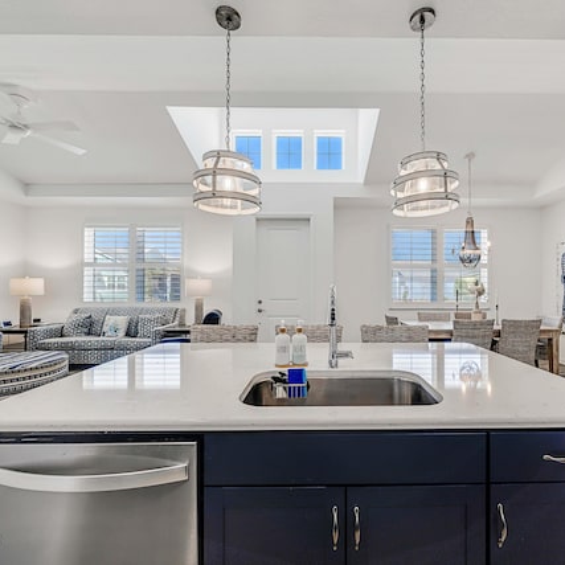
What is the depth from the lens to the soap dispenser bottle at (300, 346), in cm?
171.7
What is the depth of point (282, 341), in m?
1.72
